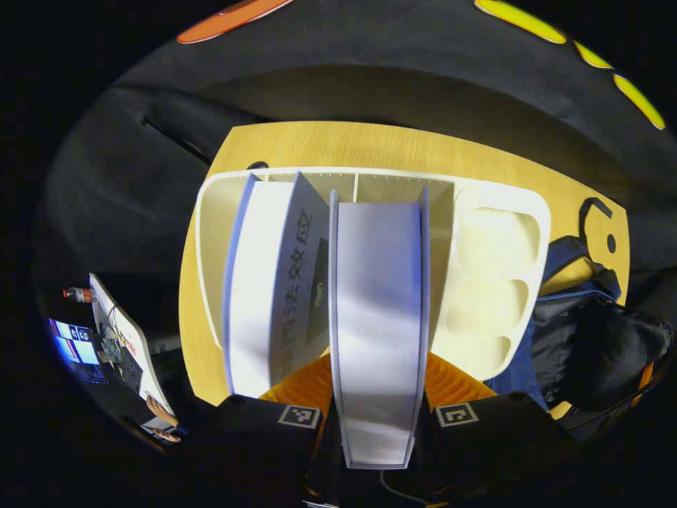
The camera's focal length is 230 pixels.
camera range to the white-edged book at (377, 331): 9 centimetres
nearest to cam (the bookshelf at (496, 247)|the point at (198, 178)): The bookshelf at (496, 247)
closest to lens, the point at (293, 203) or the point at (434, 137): The point at (293, 203)
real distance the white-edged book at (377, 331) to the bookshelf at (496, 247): 14 centimetres
